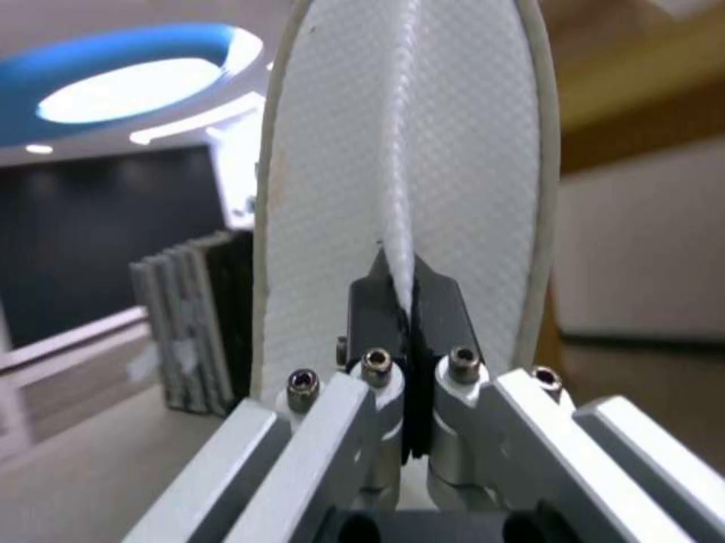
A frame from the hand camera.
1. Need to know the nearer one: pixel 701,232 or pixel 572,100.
Pixel 572,100.
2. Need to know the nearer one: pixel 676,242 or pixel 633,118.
Pixel 633,118.
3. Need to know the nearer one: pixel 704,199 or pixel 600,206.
Pixel 704,199.
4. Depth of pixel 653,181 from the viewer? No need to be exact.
1.24 meters.
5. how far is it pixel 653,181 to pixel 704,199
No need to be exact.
0.14 meters.
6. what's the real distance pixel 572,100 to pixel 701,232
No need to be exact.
0.74 meters.
